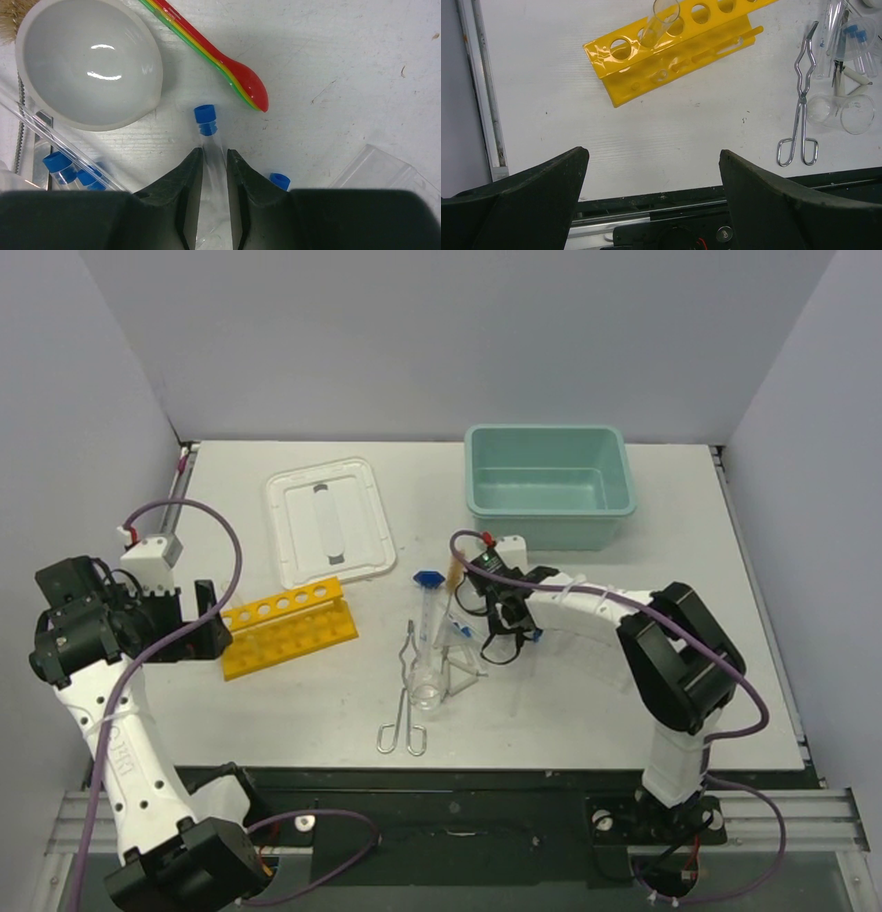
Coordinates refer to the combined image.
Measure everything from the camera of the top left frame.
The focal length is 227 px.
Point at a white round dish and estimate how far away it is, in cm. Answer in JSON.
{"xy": [86, 62], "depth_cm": 11.3}
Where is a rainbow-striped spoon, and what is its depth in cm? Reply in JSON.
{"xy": [224, 62], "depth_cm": 12.9}
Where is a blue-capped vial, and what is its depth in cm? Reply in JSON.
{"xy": [204, 113], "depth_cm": 13.7}
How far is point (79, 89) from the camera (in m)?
0.118
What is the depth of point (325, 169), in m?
0.166
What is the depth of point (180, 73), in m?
0.134
